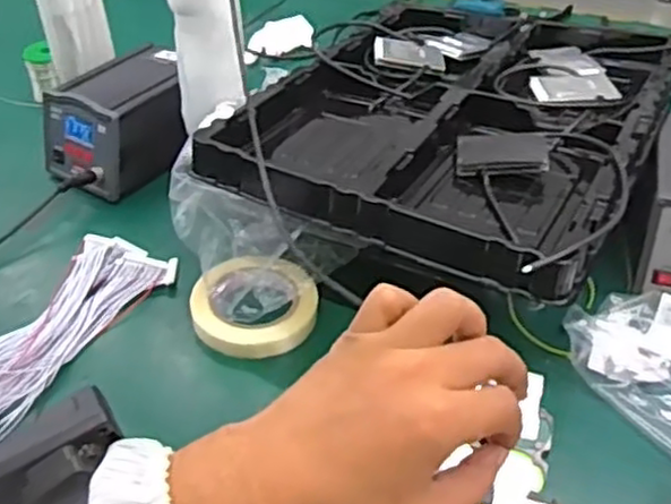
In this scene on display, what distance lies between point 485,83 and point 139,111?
36.2cm

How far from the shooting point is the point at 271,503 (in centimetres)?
34.2

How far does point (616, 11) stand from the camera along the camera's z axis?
8.677 ft

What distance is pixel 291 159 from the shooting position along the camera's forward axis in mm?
741

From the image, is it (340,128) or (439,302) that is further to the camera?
(340,128)

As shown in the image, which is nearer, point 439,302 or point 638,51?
point 439,302

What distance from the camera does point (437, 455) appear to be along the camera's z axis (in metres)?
0.351

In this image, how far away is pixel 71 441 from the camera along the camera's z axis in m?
0.354

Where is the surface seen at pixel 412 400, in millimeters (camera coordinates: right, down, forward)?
(32, 65, 350)

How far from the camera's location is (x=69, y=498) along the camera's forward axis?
1.120ft

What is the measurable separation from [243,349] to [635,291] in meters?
0.357

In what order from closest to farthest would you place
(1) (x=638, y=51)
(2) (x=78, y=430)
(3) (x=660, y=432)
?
(2) (x=78, y=430) → (3) (x=660, y=432) → (1) (x=638, y=51)

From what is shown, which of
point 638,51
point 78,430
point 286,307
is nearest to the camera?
point 78,430

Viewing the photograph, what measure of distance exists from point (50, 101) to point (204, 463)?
624 mm

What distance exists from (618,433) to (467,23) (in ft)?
1.770

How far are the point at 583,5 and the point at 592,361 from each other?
2.295 metres

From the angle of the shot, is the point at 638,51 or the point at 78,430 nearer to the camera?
the point at 78,430

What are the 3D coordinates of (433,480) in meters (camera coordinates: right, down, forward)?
(0.043, 0.104, 0.364)

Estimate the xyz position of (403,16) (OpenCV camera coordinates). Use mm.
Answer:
(81, -297, 996)

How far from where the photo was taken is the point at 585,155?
771 mm

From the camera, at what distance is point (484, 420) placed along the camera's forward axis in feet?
1.173

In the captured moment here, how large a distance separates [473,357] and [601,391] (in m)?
0.332

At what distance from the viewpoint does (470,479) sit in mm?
378
